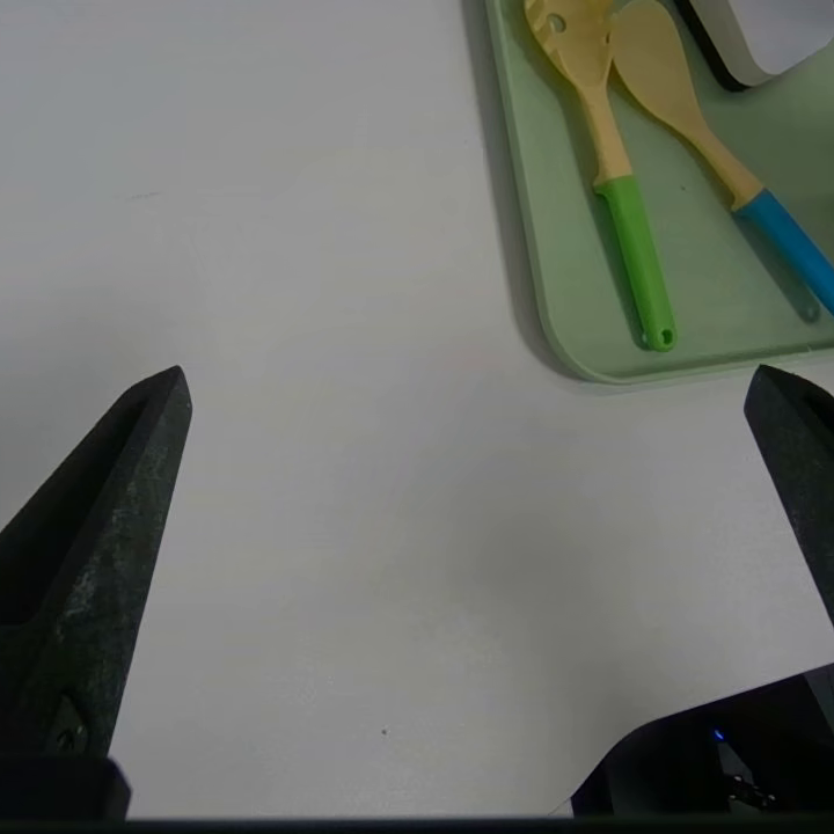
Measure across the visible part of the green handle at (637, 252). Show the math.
Actual span ≈ 7.7 cm
Endpoints: (613, 178), (669, 349)
Apparent span = √((669 − 613)² + (349 − 178)²) = 180 px
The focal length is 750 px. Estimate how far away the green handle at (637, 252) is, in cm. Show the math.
Depth = focal length × actual span / apparent span = 750 × 7.7 / 180 = 32.1 cm
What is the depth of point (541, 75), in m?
0.327
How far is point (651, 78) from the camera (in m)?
0.338
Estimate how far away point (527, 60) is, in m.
0.325
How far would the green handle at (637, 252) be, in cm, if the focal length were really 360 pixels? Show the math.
Depth = focal length × actual span / apparent span = 360 × 7.7 / 180 = 15.4 cm
